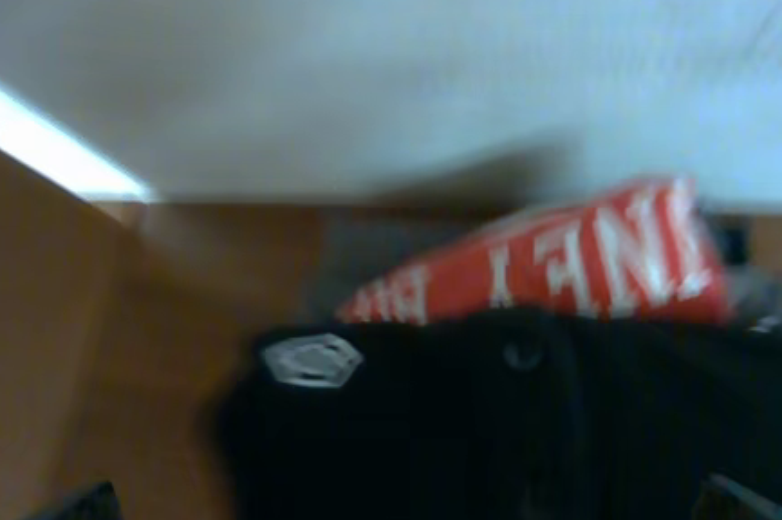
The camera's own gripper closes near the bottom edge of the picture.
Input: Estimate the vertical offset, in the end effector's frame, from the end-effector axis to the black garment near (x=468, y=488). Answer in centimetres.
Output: 4.8 centimetres down
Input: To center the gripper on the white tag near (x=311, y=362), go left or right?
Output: left
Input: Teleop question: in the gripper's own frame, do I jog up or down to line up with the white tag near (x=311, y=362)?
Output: down
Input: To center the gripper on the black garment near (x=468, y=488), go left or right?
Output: right
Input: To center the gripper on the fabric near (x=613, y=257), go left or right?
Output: right
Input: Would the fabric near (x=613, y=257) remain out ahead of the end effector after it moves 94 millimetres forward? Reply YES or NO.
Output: YES
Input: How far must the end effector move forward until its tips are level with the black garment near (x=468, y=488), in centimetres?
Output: 5.5 centimetres
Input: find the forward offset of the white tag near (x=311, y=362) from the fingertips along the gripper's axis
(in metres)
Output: 0.091 metres
